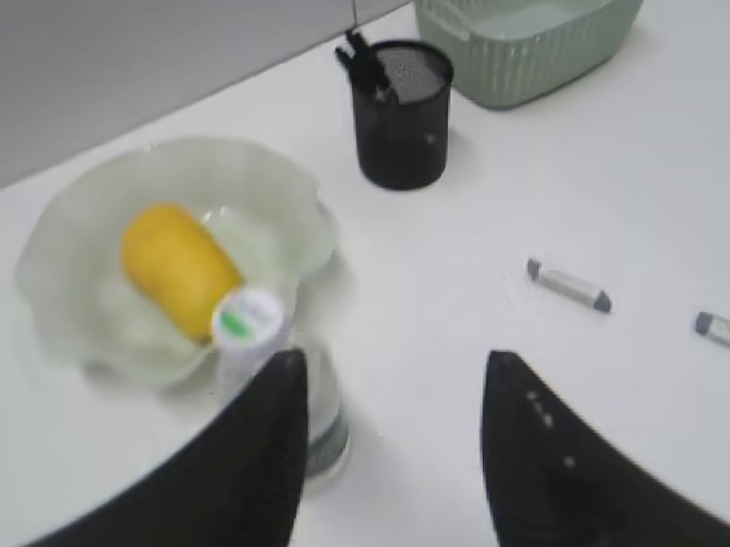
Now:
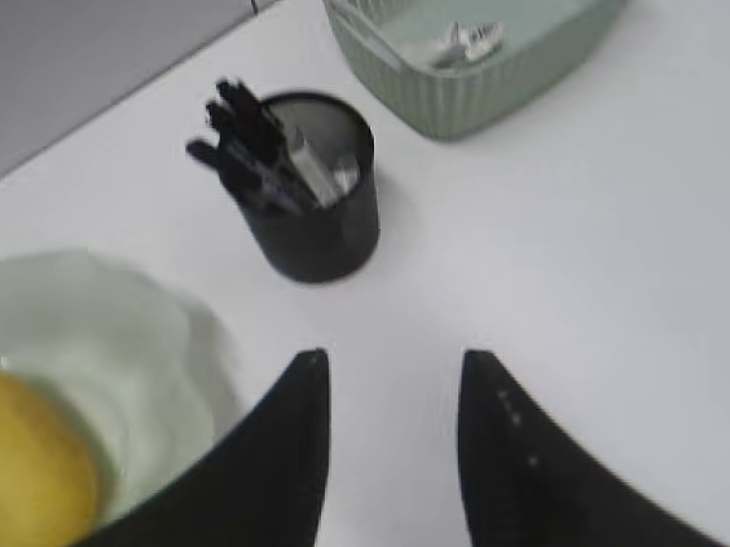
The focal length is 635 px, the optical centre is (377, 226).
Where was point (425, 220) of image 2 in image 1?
[480, 157]
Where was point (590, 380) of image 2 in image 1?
[602, 260]
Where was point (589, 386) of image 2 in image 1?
[601, 263]
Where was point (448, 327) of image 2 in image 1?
[495, 222]
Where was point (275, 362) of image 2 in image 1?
[365, 237]
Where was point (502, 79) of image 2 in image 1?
[542, 52]
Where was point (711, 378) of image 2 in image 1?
[694, 263]
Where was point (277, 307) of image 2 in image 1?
[368, 204]
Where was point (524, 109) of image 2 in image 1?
[557, 94]
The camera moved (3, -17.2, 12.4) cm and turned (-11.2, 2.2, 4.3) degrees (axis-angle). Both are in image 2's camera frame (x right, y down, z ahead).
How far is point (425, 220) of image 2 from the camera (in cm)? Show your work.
Match in image 1: (480, 157)
Lens distortion: small
Without the rotation = (480, 157) rotated by (11.2, -2.2, -4.3) degrees = (448, 21)
Parallax in y = 21 - 220 = -199 px
Pixels from centre = 21 - 226 = -205 px
Depth = (focal length · move down - pixels from centre · move ahead) / parallax = (635 · (-17.2) - (-205) · 12.4) / (-199) = (-10922 - (-2542)) / (-199) = -8380 / (-199) = 42.1 cm
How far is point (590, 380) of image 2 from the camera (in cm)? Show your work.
Match in image 1: (602, 260)
Lens distortion: small
Without the rotation = (602, 260) rotated by (11.2, -2.2, -4.3) degrees = (574, 120)
Parallax in y = 120 - 380 = -260 px
Pixels from centre = 120 - 226 = -106 px
Depth = (focal length · move down - pixels from centre · move ahead) / parallax = (635 · (-17.2) - (-106) · 12.4) / (-260) = (-10922 - (-1314.4)) / (-260) = -9607.6 / (-260) = 37.0 cm
